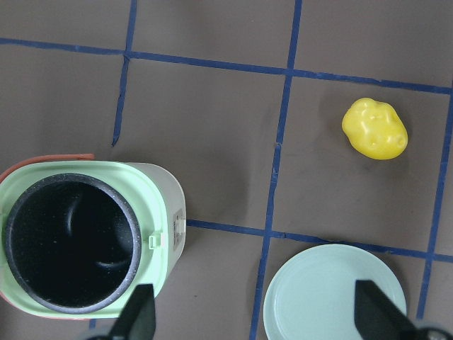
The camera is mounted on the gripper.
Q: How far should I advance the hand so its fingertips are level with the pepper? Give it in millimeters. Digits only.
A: 279
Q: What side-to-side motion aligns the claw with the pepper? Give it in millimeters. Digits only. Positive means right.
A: 181
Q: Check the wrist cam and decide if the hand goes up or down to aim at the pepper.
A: up
